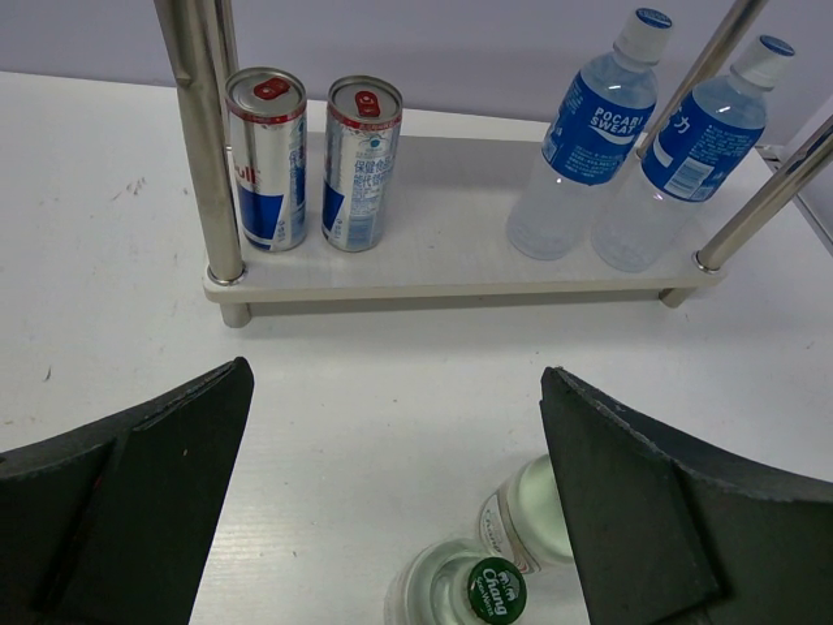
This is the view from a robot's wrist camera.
(1) Distance the end effector must still advance to come level with the cap at pixel (643, 38)? Measure in millimeters. Number only.
Solution: 264
(2) Tell me how far the end effector's fingertips are from the can at pixel (264, 97). Measure in millimeters. Number only.
Solution: 255
(3) left or right of the gripper, the cap at pixel (643, 38)?
Solution: right
